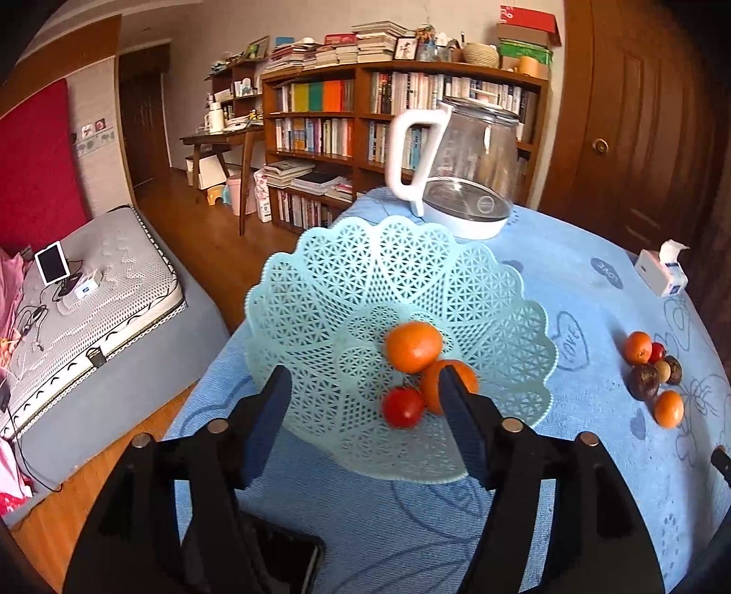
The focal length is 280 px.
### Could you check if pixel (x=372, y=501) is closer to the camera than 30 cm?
Yep

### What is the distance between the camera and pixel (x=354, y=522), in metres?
Approximately 0.122 m.

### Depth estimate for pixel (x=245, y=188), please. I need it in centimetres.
Close to 173.2 cm.

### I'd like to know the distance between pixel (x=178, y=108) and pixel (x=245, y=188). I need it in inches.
Around 126.9 in, point to point.

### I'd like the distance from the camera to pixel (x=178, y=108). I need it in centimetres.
289.1 cm or so.

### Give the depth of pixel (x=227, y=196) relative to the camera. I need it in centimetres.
About 233.0 cm.

